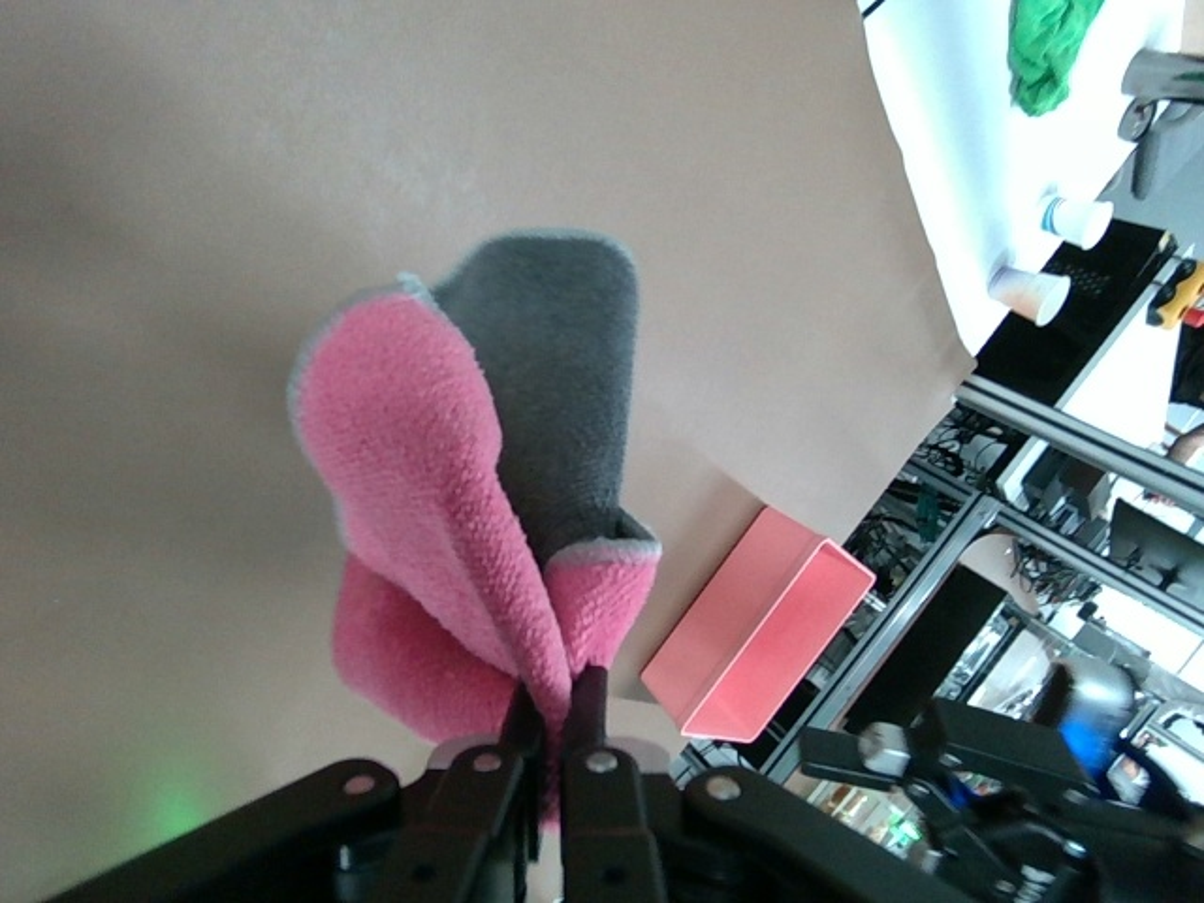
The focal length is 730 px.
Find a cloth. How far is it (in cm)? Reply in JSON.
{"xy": [448, 602], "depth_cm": 14.4}
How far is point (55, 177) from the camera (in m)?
0.372
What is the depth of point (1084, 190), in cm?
116.9
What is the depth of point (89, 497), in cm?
45.5
